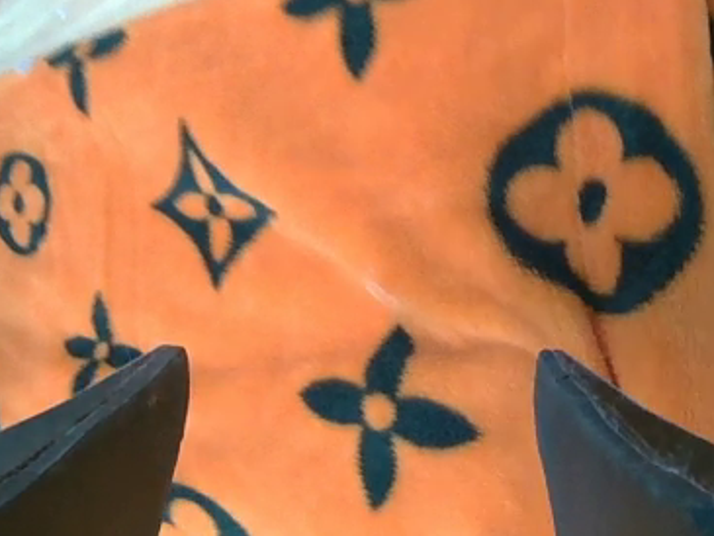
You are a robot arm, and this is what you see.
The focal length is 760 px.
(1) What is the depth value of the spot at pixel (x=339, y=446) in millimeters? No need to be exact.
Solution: 227
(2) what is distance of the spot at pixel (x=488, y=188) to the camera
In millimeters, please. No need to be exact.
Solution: 193
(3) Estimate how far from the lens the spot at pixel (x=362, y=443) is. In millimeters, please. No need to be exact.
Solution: 221
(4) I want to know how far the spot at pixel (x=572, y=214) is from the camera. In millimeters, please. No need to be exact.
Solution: 177
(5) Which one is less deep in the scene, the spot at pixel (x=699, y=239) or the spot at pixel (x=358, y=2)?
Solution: spot at pixel (x=699, y=239)
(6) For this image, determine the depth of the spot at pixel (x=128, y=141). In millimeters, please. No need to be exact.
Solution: 312
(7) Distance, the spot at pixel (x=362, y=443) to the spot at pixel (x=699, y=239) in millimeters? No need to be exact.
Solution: 110
